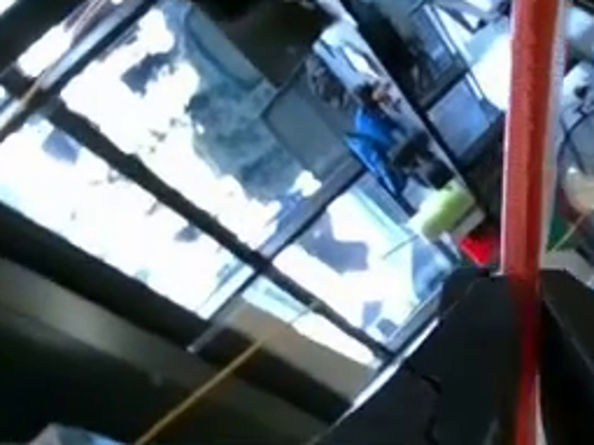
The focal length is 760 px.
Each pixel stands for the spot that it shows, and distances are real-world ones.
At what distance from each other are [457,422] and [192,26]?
347.1 cm

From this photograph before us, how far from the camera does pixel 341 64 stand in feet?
8.844

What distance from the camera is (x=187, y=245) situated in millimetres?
3964

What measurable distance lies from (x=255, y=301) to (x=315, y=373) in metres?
0.768

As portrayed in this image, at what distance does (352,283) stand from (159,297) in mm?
1023

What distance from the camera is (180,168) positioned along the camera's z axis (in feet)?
12.187

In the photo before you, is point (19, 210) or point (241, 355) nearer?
point (19, 210)

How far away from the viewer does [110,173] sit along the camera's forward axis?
3.628 metres

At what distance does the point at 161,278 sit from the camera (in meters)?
4.012

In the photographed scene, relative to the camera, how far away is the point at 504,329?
80 mm

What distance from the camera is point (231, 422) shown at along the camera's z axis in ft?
15.434

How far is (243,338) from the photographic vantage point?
4429 mm

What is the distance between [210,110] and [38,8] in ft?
9.041

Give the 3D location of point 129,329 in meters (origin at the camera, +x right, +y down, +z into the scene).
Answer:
(-0.816, 0.535, 4.137)

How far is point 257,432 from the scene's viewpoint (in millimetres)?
4831

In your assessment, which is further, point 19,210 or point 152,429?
point 152,429

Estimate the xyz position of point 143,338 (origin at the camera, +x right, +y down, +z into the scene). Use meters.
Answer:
(-0.760, 0.594, 4.203)

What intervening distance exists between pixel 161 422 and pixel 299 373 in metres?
0.811

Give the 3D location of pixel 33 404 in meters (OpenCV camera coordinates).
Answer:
(-1.242, 0.876, 4.089)

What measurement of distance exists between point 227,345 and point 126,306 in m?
0.625
